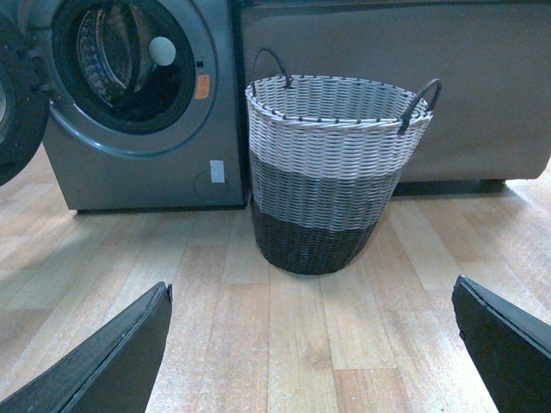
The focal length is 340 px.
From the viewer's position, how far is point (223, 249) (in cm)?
95.9

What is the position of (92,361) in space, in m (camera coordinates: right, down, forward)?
(-0.037, 0.031, 0.069)

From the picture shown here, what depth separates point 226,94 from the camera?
894 mm

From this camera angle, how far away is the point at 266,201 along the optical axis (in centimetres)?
80.1

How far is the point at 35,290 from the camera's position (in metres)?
0.835

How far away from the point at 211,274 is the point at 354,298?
0.358 metres

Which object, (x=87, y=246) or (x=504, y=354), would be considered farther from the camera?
(x=87, y=246)

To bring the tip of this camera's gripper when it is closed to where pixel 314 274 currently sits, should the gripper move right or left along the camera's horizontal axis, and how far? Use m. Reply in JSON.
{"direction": "right", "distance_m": 0.090}

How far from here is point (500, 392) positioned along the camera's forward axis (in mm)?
80

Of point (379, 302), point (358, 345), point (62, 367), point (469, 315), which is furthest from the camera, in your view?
point (379, 302)

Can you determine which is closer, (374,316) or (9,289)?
(374,316)

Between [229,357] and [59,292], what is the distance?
0.476 m

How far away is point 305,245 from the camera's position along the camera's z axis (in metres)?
0.808

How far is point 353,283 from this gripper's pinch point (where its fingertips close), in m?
0.780

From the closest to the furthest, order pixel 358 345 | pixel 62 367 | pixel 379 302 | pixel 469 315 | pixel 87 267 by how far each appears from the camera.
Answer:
1. pixel 62 367
2. pixel 469 315
3. pixel 358 345
4. pixel 379 302
5. pixel 87 267

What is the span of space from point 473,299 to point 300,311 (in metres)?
0.710

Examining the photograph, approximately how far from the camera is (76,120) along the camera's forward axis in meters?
0.867

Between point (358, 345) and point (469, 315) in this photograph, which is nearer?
point (469, 315)

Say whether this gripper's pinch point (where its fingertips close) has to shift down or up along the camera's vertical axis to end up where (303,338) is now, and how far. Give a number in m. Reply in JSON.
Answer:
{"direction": "down", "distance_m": 0.240}

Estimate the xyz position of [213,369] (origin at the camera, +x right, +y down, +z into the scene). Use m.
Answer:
(-0.118, 0.299, 0.641)

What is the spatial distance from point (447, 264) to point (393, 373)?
38.7 cm

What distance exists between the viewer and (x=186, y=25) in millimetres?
813

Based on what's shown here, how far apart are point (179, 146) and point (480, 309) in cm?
94.1

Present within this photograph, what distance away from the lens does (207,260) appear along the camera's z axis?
0.922 metres

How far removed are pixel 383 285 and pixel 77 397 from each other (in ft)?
2.764

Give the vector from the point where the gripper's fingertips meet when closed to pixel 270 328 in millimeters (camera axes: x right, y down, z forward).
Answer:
(-19, 228, 628)

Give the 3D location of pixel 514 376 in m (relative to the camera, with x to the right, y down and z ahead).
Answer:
(0.053, 0.037, 0.076)
